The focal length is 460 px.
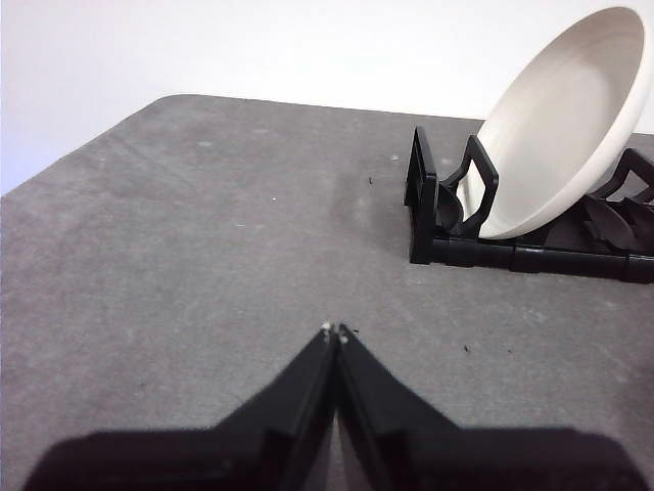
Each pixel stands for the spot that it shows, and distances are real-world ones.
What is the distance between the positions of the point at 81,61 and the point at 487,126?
0.63 meters

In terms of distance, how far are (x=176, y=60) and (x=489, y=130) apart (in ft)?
1.64

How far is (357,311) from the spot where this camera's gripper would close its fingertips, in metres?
0.21

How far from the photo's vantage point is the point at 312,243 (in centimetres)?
39.8

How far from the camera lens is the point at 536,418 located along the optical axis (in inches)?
10.22

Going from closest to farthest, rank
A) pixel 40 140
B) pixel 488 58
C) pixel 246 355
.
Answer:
pixel 246 355 < pixel 488 58 < pixel 40 140

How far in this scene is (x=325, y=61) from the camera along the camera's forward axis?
70.7 centimetres

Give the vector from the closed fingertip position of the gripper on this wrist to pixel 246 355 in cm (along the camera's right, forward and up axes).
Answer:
(-5.5, 16.4, -3.8)

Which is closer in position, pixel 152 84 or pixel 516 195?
pixel 516 195

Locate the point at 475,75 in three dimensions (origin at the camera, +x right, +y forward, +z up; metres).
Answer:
(0.213, 0.706, 0.259)

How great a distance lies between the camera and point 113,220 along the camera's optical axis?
0.41 meters

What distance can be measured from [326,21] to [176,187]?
37.2cm

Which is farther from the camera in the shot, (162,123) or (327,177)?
(162,123)

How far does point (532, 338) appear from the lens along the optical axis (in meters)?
0.31

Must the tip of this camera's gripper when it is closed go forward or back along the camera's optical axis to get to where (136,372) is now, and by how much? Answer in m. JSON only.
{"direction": "forward", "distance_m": 0.147}

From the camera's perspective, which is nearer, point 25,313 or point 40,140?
point 25,313

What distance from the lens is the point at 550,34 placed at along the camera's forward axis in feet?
2.20

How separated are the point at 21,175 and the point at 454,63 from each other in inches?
30.00

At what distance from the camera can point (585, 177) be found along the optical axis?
0.30 metres

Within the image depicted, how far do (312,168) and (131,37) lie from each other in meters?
0.40

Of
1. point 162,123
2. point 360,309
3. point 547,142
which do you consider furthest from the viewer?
point 162,123

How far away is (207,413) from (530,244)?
10.95 inches

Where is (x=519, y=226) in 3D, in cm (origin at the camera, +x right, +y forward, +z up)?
(13.6, 34.1, 1.4)

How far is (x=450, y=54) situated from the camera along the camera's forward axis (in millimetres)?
693

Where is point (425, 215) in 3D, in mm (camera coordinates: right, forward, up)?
(72, 367, 24)

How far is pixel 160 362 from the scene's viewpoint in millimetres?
278

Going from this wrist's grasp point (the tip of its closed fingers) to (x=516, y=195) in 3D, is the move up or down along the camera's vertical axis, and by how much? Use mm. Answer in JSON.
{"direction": "up", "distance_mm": 73}
